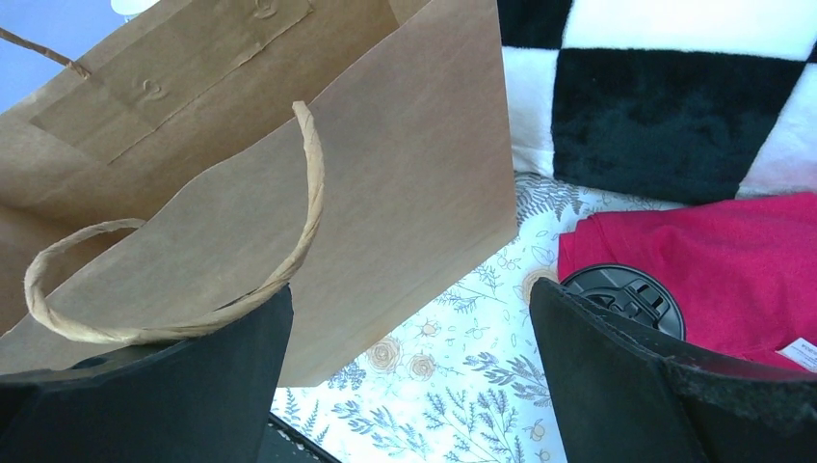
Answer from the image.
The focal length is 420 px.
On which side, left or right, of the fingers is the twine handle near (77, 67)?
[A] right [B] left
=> B
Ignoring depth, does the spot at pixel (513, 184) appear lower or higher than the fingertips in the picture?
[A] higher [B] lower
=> A
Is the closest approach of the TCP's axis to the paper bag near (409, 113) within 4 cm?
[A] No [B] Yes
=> B
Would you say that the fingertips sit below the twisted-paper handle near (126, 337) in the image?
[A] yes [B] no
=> B
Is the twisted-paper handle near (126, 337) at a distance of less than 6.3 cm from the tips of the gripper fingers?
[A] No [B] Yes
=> A
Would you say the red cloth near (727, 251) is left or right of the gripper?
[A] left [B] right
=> B
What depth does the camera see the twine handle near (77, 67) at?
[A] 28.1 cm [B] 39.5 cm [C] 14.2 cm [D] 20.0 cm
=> D
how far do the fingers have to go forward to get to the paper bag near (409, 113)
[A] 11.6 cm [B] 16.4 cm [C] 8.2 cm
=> C
